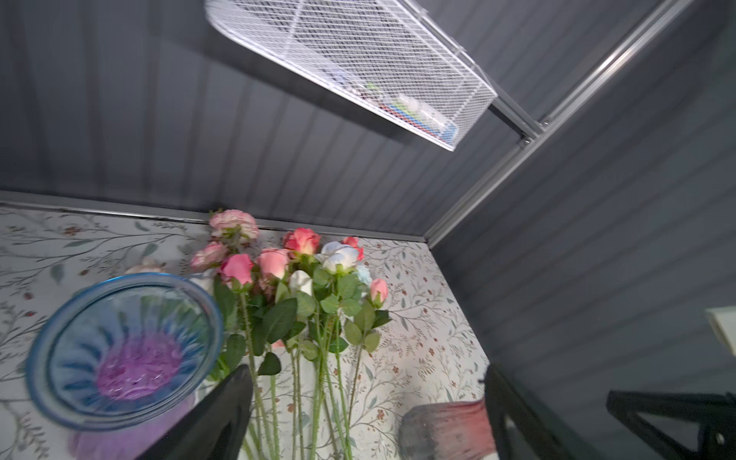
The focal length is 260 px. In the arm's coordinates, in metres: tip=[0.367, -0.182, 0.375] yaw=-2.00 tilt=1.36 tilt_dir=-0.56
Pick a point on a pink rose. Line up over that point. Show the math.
Pink rose: pixel (211, 256)
Going straight down, the gripper lands: below the image
Error right in the image ≈ -0.109 m
Error up in the image ≈ 0.253 m
Image right, in the arm's axes = (cos(yaw), sin(yaw)) = (cos(-2.00), sin(-2.00)) = (-0.416, -0.909)
Image up, in the arm's axes = (-sin(yaw), cos(yaw)) = (0.909, -0.416)
Move = error right · image right + error up · image up = -0.109 · (-0.416, -0.909) + 0.253 · (0.909, -0.416) = (0.275, -0.006) m
New position = tip + move = (0.367, -0.182) + (0.275, -0.006) = (0.642, -0.188) m
Distance to move = √(0.275² + (-0.006)²) = 0.275 m
Lined up already (within 0.02 m)? 0.275 ≥ 0.02, so no
